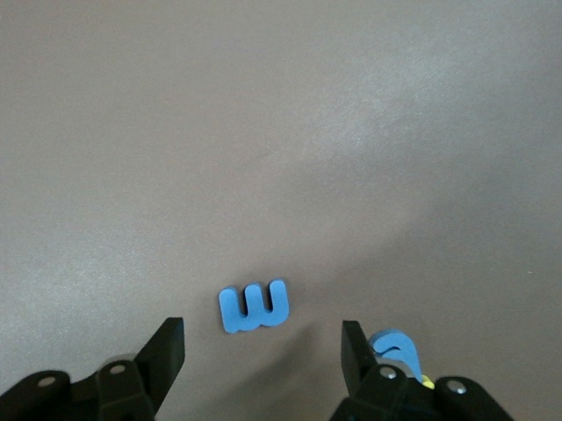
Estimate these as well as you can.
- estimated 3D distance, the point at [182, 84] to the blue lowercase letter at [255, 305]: 0.132m
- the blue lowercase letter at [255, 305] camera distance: 0.185m
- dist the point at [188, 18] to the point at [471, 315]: 0.239m
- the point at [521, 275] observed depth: 0.198m
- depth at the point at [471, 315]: 0.196m
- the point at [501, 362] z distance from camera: 0.196m
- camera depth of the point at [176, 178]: 0.193m
